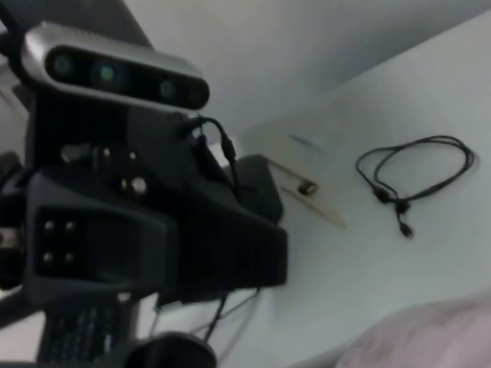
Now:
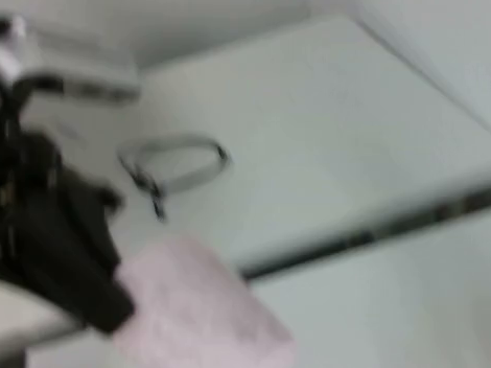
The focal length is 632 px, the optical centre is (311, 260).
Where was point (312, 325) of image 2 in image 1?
out of view
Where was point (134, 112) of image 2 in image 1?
[368, 120]
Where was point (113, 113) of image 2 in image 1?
[348, 124]
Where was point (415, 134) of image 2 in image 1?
out of view
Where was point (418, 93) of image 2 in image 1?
out of view
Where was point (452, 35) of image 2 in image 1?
out of view
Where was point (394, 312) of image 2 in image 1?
out of view
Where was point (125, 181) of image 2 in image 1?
[364, 192]
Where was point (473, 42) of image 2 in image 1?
out of view
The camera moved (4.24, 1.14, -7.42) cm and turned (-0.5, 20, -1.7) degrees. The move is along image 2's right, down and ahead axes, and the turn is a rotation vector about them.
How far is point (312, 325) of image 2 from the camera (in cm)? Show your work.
Match in image 1: out of view, so can't triangulate
Estimated depth ~ 67.9 cm
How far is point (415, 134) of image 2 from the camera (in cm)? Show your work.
Match in image 1: out of view, so can't triangulate
Estimated depth ~ 88.4 cm
